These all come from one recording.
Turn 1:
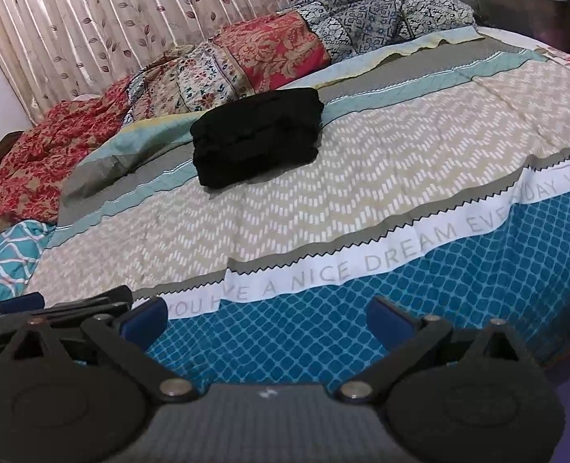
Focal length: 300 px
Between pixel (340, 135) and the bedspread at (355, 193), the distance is 149 mm.
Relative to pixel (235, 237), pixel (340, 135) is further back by 64 mm.
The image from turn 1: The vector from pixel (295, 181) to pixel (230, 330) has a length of 240 mm.
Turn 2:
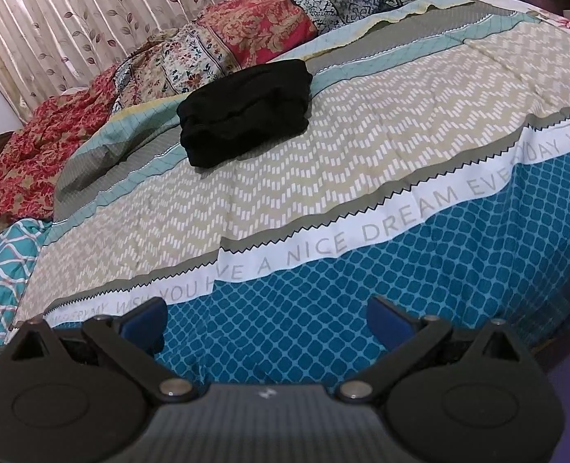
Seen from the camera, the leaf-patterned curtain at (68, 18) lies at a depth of 893 mm.
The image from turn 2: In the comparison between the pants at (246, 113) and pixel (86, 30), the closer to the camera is the pants at (246, 113).
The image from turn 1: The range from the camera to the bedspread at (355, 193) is 354 mm.
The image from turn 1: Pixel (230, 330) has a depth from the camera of 276 mm.
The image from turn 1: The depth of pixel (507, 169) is 267 mm.
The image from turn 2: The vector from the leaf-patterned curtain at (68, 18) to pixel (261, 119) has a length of 1382 mm.
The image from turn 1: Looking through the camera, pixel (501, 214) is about 238 mm away.
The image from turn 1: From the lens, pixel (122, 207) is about 643 mm away.
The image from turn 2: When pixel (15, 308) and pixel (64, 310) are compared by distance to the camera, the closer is pixel (64, 310).
